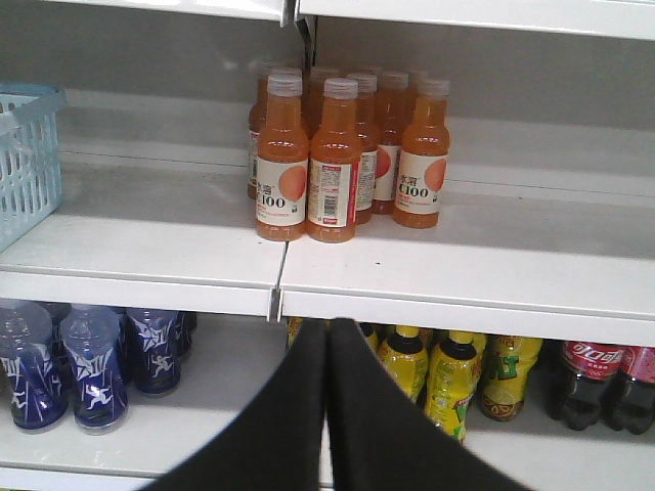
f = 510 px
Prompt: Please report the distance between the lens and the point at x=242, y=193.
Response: about 76.7 centimeters

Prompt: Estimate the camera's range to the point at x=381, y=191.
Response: about 71.7 centimeters

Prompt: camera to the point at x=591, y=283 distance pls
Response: about 59.1 centimeters

